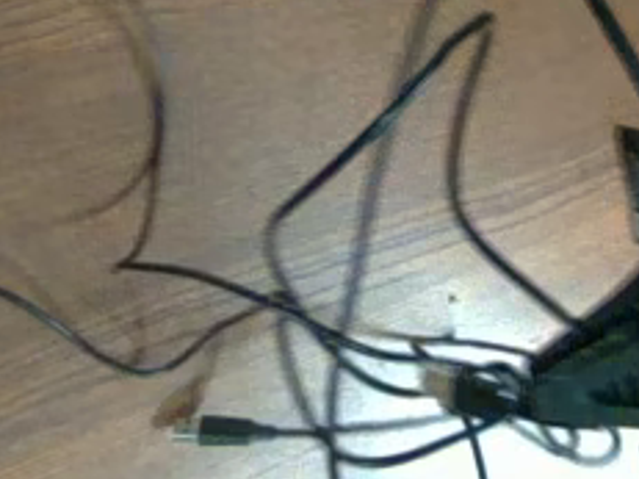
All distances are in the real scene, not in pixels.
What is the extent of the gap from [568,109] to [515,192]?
2.84 inches

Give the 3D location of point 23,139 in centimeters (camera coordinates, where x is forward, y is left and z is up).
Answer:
(40.7, 13.8, 4.6)

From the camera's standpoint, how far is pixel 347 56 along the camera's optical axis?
1.639 feet

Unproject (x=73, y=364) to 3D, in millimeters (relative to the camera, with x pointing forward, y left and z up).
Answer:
(420, 116, -58)

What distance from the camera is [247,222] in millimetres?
467

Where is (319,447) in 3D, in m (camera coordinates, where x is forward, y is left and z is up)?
(0.490, 0.001, -0.109)

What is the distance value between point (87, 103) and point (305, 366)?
0.18 meters

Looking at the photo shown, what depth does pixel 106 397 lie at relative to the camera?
429mm

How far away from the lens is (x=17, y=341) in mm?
407

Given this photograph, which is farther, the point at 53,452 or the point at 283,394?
the point at 283,394

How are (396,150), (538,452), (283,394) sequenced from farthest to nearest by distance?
1. (538,452)
2. (396,150)
3. (283,394)

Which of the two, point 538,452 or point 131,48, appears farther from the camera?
point 538,452

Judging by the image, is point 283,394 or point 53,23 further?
point 283,394

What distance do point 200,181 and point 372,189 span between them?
0.343 ft

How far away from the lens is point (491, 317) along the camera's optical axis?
552mm

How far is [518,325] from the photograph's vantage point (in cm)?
56.3

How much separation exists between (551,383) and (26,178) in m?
0.26

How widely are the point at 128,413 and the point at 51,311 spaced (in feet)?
0.21

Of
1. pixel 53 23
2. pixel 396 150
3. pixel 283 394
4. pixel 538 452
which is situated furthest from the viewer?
pixel 538 452

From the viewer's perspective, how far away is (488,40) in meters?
0.55

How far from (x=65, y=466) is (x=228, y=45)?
8.72 inches

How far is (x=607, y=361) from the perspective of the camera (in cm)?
25.1

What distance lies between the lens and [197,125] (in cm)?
45.3
